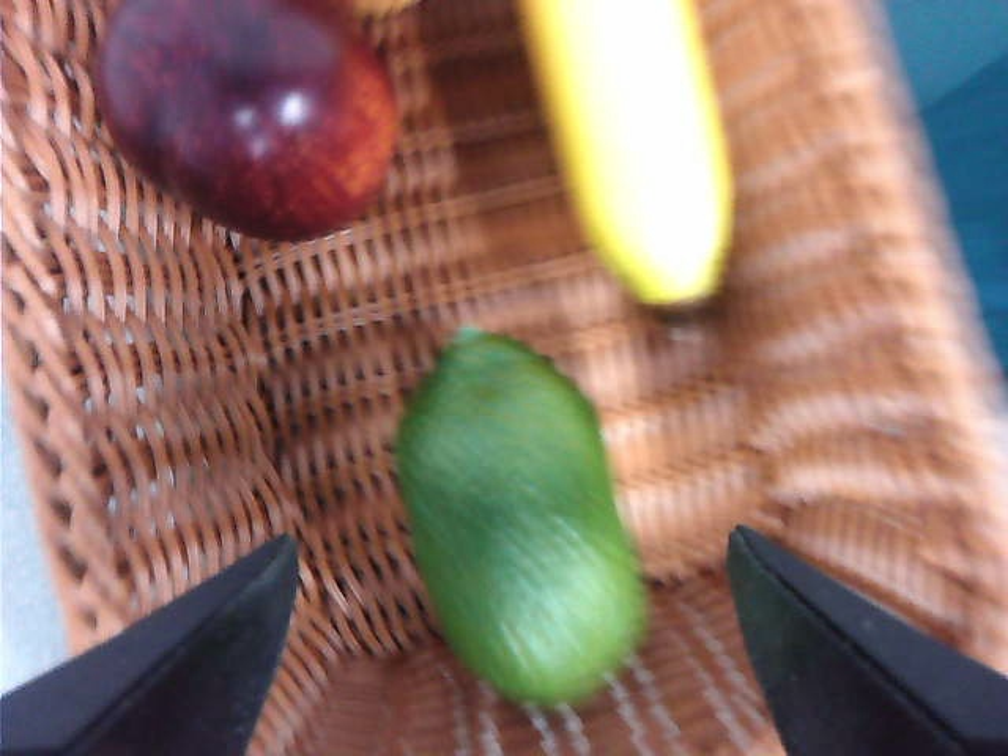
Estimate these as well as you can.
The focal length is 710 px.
**please estimate depth for the avocado
I need it in centimetres.**
I'd estimate 14.7 cm.

**What's the biggest dimension of the avocado in centimetres?**
Somewhere around 8.6 cm.

**Could a parallel gripper set to 8 cm close around the avocado?**
yes

**Any idea how far the banana near (630, 136) is from the wicker basket near (158, 441) in centimetres?**
Just about 12.9 cm.

